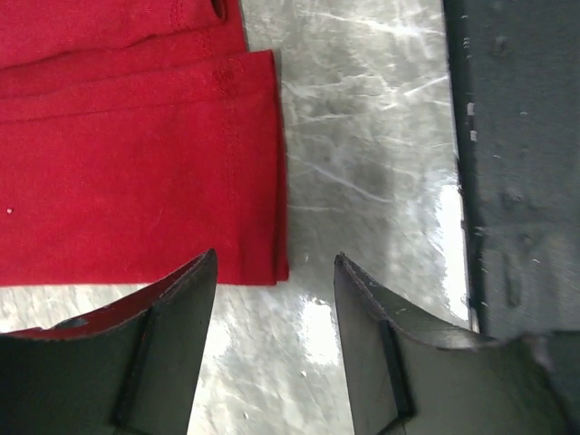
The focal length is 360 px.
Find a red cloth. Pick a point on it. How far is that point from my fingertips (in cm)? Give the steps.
Where the fingertips would meet: pixel (274, 262), depth ≈ 14.9 cm
Red cloth: pixel (141, 162), depth ≈ 18.3 cm
Forward = object depth - fingertip depth = 18.3 - 14.9 = 3.4 cm
Right of the fingertips ≈ -7.0 cm
Down from the fingertips ≈ -4.7 cm
Total distance = sqrt(forward^2 + right^2 + down^2) = sqrt(3.4^2 + (-7.0)^2 + (-4.7)^2) = 9.1 cm
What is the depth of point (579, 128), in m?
0.135
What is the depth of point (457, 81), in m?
0.146
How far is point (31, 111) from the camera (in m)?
0.191
